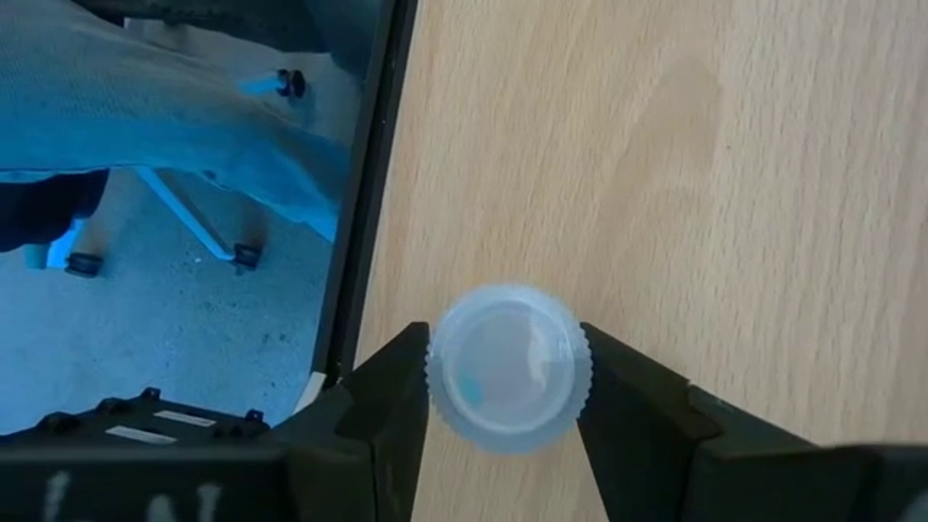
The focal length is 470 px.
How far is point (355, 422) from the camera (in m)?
0.062
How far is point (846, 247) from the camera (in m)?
0.141
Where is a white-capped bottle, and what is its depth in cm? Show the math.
Pixel: (506, 367)
Opposite edges: (509, 284), (509, 453)
Size in pixels = 453 - 284 = 169 px
True size ~ 3.1 cm
Depth = focal length * true size / size in pixels = 470 * 3.1 / 169 = 8.6 cm
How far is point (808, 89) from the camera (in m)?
0.145
